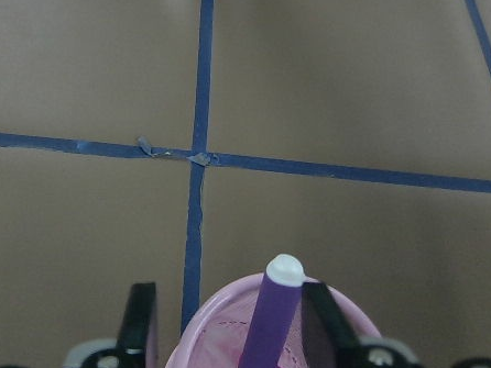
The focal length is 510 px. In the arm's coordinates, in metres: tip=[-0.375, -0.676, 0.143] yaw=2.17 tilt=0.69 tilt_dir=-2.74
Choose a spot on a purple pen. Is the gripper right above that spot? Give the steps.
Purple pen: at (285, 277)
Going straight down, the gripper lands at: (204, 337)
Offset right in the image ≈ 0.029 m
Offset up in the image ≈ 0.019 m
Image right, in the arm's axes = (cos(yaw), sin(yaw)) = (cos(2.17), sin(2.17)) = (-0.564, 0.826)
Image up, in the arm's axes = (-sin(yaw), cos(yaw)) = (-0.826, -0.564)
Move = offset right × image right + offset up × image up = 0.029 × (-0.564, 0.826) + 0.019 × (-0.826, -0.564) = (-0.032, 0.013) m
New position = tip + move = (-0.375, -0.676) + (-0.032, 0.013) = (-0.407, -0.663) m
Distance to move = √((-0.032)² + 0.013²) = 0.035 m
Lined up (within 0.02 m)? 0.035 ≥ 0.02, so no
